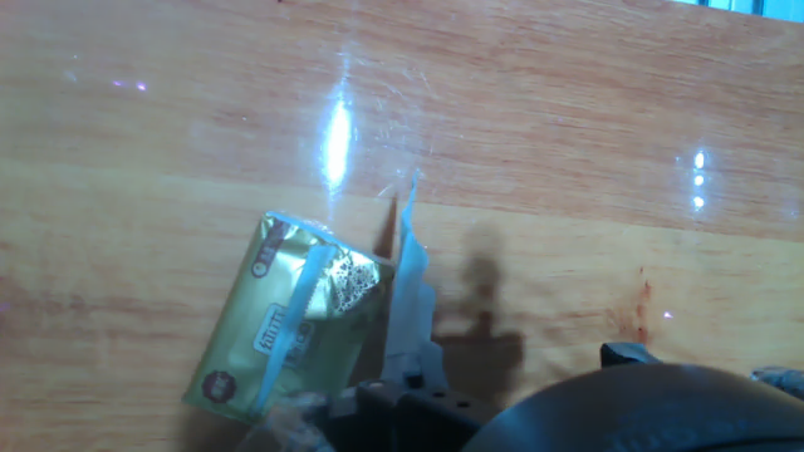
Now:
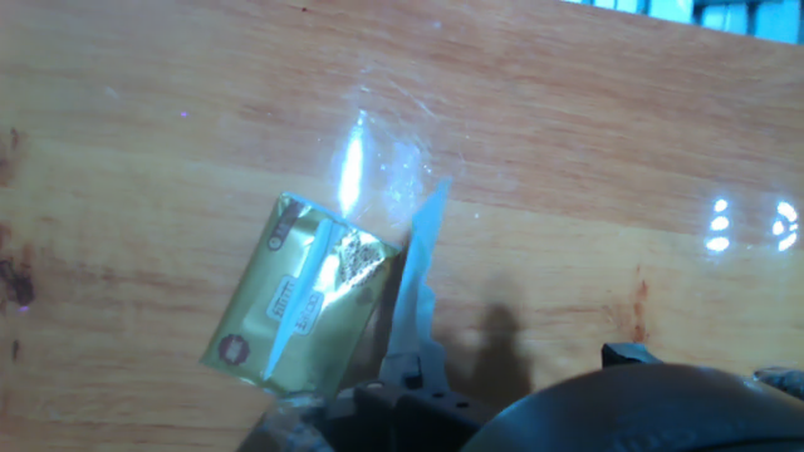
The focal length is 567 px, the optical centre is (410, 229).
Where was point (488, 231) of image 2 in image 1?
[485, 237]
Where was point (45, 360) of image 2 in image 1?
[16, 397]
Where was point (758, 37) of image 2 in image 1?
[765, 16]
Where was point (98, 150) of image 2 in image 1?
[55, 166]
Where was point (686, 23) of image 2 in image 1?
[691, 4]
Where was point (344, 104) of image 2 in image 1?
[328, 105]
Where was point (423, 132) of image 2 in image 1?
[414, 133]
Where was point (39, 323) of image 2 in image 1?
[5, 358]
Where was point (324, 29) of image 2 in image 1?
[301, 21]
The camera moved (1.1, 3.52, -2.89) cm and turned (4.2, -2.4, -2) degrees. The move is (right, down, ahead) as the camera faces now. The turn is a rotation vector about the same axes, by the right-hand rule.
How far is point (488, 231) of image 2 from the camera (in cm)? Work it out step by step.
Same point in image 1: (485, 237)
Lens distortion: small
With the camera's turn undone = (485, 237) rotated by (-4.2, 2.4, 2) degrees = (509, 282)
Disparity in y = 282 − 231 = 51 px
Pixels from centre = 282 − 229 = 53 px
Depth = (focal length × move down − pixels from centre × move ahead) / disparity = (567 × 3.52 − 53 × (-2.89)) / 51 = (1995.84 − (-153.17)) / 51 = 2149.01 / 51 = 42.1 cm
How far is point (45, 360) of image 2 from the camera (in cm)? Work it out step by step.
Same point in image 1: (16, 397)
Lens distortion: small
With the camera's turn undone = (16, 397) rotated by (-4.2, 2.4, 2) degrees = (35, 424)
Disparity in y = 424 − 360 = 64 px
Pixels from centre = 424 − 229 = 195 px
Depth = (focal length × move down − pixels from centre × move ahead) / disparity = (567 × 3.52 − 195 × (-2.89)) / 64 = (1995.84 − (-563.55)) / 64 = 2559.39 / 64 = 40.0 cm
